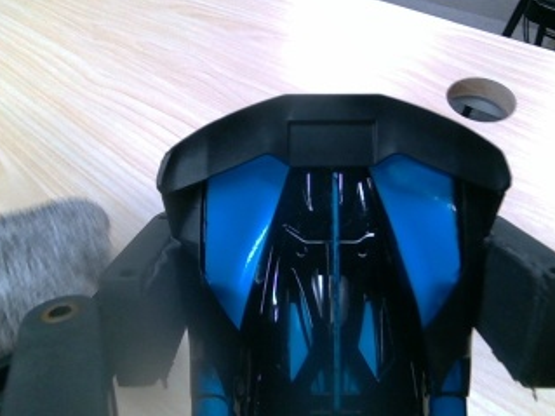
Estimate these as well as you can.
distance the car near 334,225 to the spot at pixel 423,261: 1.9 centimetres
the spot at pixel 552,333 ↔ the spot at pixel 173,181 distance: 7.6 centimetres
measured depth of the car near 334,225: 7.8 centimetres
